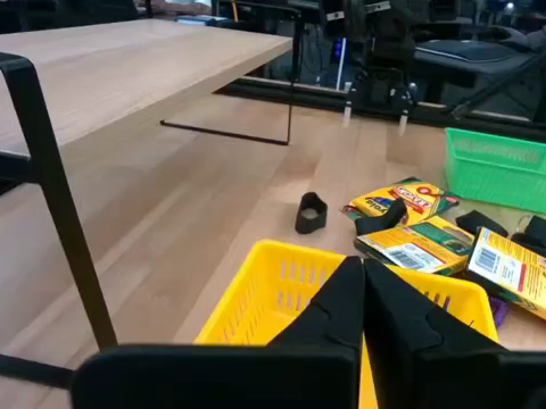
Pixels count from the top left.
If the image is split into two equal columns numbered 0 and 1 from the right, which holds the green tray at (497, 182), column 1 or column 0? column 0
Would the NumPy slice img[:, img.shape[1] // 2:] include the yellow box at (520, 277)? yes
